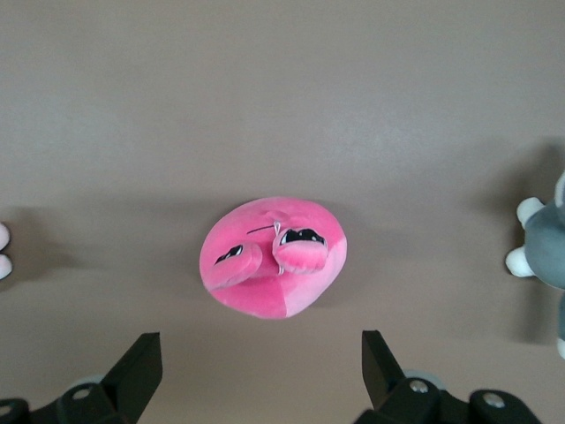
Say the depth of the pink toy at (274, 259). Report lengths in mm. Return JSON.
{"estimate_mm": 355}
Say the depth of the husky plush at (546, 256). Report lengths in mm. Return JSON.
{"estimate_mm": 417}
do i go right to grab the husky plush at (546, 256)? Return JSON.
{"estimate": true}
